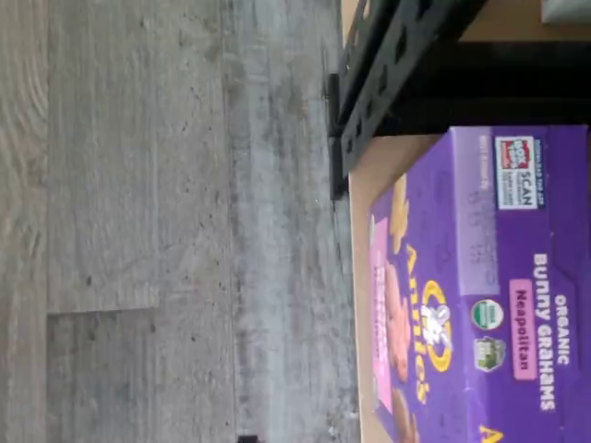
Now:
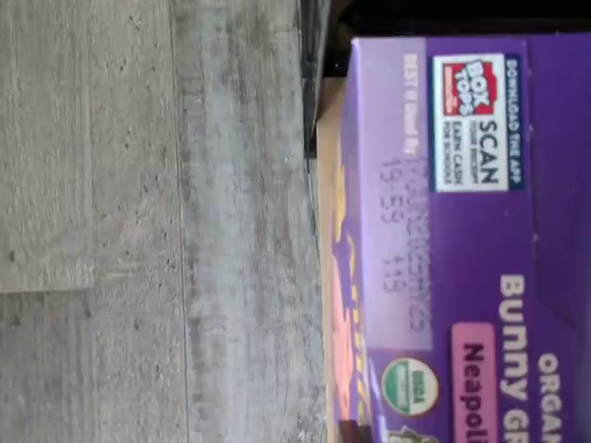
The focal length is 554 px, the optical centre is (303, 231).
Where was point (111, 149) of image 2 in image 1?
[174, 193]
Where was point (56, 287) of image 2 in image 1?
[126, 306]
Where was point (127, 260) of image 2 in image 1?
[186, 284]
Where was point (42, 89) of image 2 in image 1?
[117, 144]
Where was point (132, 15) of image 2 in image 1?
[193, 86]
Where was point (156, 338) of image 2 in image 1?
[209, 349]
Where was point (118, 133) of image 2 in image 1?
[180, 180]
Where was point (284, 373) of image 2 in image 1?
[316, 378]
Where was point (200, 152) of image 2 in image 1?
[247, 195]
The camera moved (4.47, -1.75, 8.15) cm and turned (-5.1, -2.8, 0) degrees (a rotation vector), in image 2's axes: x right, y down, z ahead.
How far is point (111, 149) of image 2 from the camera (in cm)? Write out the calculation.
In image 1: (174, 193)
Lens distortion: small
With the camera's turn undone = (174, 193) rotated by (5.1, 2.8, 0) degrees = (201, 144)
Parallax in x = 201 - 111 = 90 px
Pixels from centre = 201 - 303 = -102 px
Depth = (focal length * move right - pixels from centre * move ahead) / parallax = (554 * 4.47 - (-102) * 8.15) / 90 = (2476.38 - (-831.3)) / 90 = 3307.68 / 90 = 36.8 cm
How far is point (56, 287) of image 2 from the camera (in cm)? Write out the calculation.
In image 1: (126, 306)
Lens distortion: small
With the camera's turn undone = (126, 306) rotated by (5.1, 2.8, 0) degrees = (157, 256)
Parallax in x = 157 - 56 = 101 px
Pixels from centre = 157 - 303 = -146 px
Depth = (focal length * move right - pixels from centre * move ahead) / parallax = (554 * 4.47 - (-146) * 8.15) / 101 = (2476.38 - (-1189.9)) / 101 = 3666.28 / 101 = 36.3 cm
